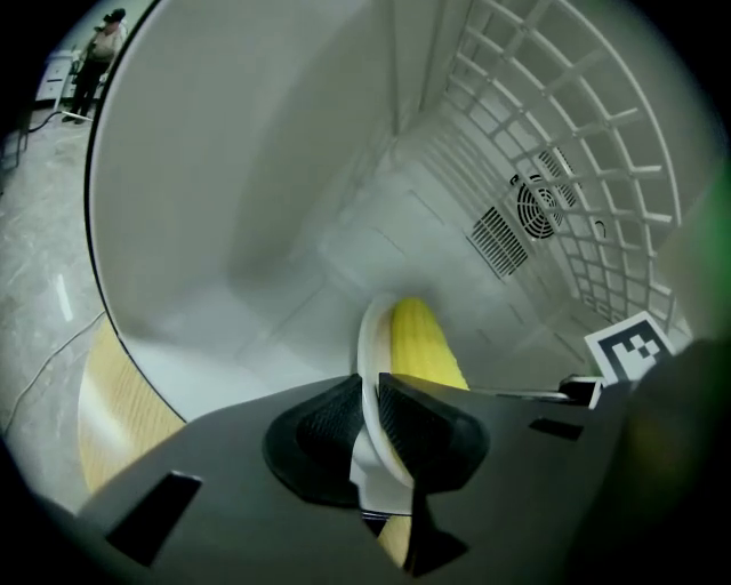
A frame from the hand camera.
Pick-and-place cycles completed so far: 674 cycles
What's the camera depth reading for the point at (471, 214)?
About 176 millimetres
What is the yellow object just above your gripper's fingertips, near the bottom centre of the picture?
An ear of corn
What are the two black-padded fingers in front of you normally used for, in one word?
Gripping
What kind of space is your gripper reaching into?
A white appliance interior
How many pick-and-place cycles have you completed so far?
I have completed 674 cycles so far.
